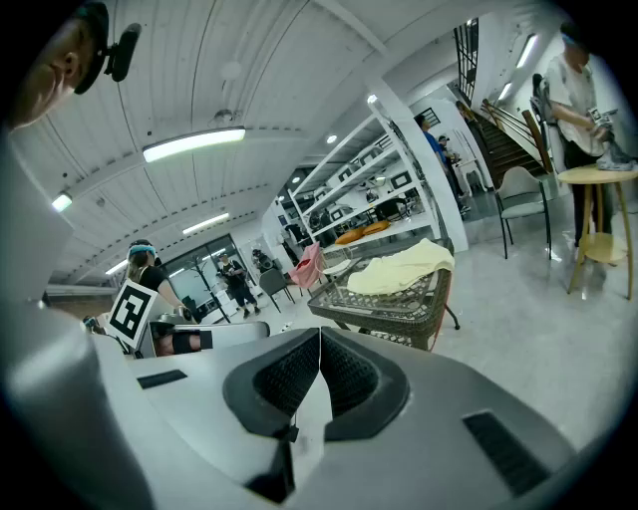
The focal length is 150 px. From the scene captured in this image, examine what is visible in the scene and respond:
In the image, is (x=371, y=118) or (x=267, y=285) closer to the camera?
(x=371, y=118)

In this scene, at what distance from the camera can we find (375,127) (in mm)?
1502

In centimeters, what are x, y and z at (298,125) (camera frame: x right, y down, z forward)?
(-40.7, -244.1, 231.5)

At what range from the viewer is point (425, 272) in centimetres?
50.7

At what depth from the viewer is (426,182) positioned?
156.3 centimetres

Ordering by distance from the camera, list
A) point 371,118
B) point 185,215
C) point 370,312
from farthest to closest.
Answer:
point 185,215
point 371,118
point 370,312

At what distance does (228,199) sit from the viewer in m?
3.853

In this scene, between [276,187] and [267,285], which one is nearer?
[267,285]

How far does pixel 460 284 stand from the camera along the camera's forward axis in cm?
112.4

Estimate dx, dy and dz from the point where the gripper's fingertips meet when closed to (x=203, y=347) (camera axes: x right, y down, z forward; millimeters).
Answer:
(-108, 38, 7)

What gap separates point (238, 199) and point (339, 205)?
3407 mm

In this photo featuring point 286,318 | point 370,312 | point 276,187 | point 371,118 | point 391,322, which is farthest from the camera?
point 276,187

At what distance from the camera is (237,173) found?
2990mm

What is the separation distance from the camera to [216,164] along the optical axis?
7.702ft

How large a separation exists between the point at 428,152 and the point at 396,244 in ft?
4.780

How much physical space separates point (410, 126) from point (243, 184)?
12.649 ft

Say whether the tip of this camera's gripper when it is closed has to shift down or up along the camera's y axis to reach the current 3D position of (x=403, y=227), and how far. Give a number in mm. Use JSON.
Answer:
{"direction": "up", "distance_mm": 381}

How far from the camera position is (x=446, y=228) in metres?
1.604

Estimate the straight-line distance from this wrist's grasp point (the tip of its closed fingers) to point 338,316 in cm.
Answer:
57.8

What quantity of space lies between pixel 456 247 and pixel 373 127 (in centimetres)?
186.3

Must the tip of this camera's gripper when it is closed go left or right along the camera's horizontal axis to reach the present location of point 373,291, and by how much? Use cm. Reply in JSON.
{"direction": "right", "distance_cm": 22.5}

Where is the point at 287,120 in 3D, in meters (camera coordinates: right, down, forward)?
(-0.566, -2.341, 2.082)

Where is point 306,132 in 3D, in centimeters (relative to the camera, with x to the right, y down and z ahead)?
(-28.5, -253.2, 263.9)

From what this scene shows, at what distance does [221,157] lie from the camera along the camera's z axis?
225.2 cm

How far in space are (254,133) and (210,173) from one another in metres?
1.279

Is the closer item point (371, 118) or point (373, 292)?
point (373, 292)

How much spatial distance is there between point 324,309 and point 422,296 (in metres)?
0.435
